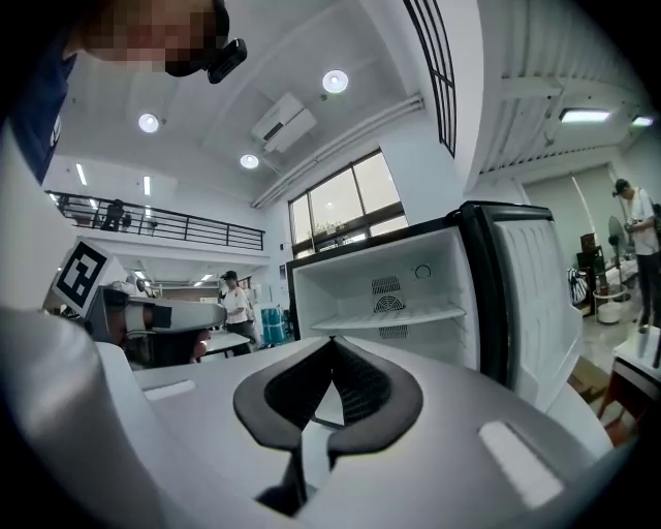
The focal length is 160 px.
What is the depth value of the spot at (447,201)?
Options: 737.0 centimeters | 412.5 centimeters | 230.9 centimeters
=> 230.9 centimeters
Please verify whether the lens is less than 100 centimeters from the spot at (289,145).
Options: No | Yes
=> No
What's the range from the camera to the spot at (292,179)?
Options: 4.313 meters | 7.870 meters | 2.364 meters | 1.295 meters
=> 4.313 meters
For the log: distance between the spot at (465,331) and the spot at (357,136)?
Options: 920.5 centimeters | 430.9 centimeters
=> 430.9 centimeters
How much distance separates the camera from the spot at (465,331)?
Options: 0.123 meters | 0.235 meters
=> 0.235 meters
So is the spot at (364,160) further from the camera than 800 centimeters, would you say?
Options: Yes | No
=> No
